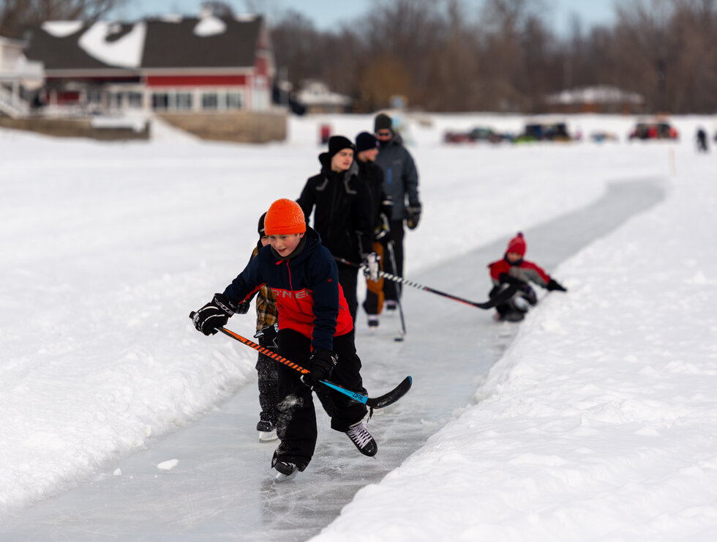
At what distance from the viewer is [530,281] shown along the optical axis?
741 inches

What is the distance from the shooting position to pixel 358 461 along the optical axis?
33.0 ft

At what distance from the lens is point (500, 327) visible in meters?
17.3

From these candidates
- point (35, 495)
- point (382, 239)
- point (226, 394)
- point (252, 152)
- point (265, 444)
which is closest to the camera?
point (35, 495)

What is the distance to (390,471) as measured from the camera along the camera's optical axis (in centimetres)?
971

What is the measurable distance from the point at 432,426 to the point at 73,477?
102 inches

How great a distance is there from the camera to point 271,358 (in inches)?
400

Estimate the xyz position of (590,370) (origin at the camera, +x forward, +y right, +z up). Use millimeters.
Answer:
(12641, 1518, -648)

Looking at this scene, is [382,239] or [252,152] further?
[252,152]

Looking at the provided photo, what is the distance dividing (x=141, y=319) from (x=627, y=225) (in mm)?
16424

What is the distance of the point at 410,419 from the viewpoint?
458 inches

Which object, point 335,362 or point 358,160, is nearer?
point 335,362

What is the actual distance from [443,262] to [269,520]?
1665 centimetres

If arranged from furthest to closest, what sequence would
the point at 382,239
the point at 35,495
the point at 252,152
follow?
the point at 252,152, the point at 382,239, the point at 35,495

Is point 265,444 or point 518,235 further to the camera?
point 518,235

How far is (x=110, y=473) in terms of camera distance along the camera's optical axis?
381 inches

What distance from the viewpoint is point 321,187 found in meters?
13.3

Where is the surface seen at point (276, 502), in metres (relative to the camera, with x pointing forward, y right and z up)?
(8.87, -0.38, -1.06)

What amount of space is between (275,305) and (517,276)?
24.8ft

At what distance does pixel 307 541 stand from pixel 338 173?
594cm

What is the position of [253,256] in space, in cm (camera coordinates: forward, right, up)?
(1023, -55, 8)

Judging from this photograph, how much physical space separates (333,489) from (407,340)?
6.87m

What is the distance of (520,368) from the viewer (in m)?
12.7
